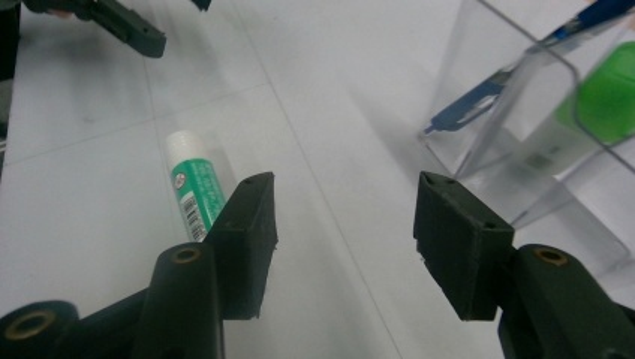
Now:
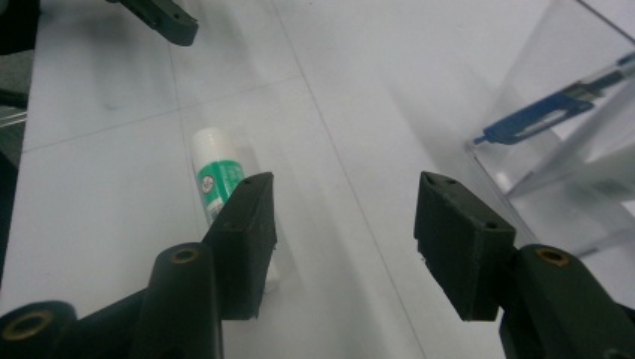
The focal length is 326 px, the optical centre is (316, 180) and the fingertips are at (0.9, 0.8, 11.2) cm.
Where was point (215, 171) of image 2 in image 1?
[187, 168]
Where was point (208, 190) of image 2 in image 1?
[181, 186]
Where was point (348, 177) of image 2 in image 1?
[312, 170]
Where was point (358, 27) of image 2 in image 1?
[320, 37]
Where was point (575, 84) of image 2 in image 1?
[498, 72]
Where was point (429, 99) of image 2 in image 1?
[385, 97]
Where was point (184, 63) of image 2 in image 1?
[159, 77]
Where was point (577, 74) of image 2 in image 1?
[497, 63]
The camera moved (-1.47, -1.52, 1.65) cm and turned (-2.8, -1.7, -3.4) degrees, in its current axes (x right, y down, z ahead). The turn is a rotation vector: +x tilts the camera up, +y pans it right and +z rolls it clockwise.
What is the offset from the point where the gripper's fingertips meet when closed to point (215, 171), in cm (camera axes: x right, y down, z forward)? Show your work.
In image 1: (187, 168)
Lens distortion: small
Corrected for the turn = (187, 168) rotated by (2.8, 1.7, 3.4) degrees = (199, 145)
Parallax in y = 145 - 171 = -26 px
Pixels from centre = 145 - 180 = -35 px
Depth = (focal length * move down - pixels from centre * move ahead) / parallax = (326 * (-1.52) - (-35) * 1.65) / (-26) = (-495.52 - (-57.75)) / (-26) = -437.77 / (-26) = 16.8 cm
Right of the camera = (x - centre x) * depth / focal length = (215 - 316) * 16.8 / 326 = -5.2 cm
Down from the camera = (y - centre y) * depth / focal length = (171 - 180) * 16.8 / 326 = -0.5 cm
Offset = (right, down, depth) - fingertips = (-5.2, -0.5, 16.8) - (0.9, 0.8, 11.2) = (-6.1, -1.3, 5.6) cm
Between the fingers? no
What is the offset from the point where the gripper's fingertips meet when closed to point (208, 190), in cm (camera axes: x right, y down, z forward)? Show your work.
In image 1: (181, 186)
Lens distortion: small
Corrected for the turn = (181, 186) rotated by (2.8, 1.7, 3.4) degrees = (192, 162)
Parallax in y = 162 - 190 = -28 px
Pixels from centre = 162 - 180 = -18 px
Depth = (focal length * move down - pixels from centre * move ahead) / parallax = (326 * (-1.52) - (-18) * 1.65) / (-28) = (-495.52 - (-29.7)) / (-28) = -465.82 / (-28) = 16.6 cm
Right of the camera = (x - centre x) * depth / focal length = (208 - 316) * 16.6 / 326 = -5.5 cm
Down from the camera = (y - centre y) * depth / focal length = (190 - 180) * 16.6 / 326 = 0.5 cm
Offset = (right, down, depth) - fingertips = (-5.5, 0.5, 16.6) - (0.9, 0.8, 11.2) = (-6.4, -0.3, 5.4) cm
Between the fingers? no
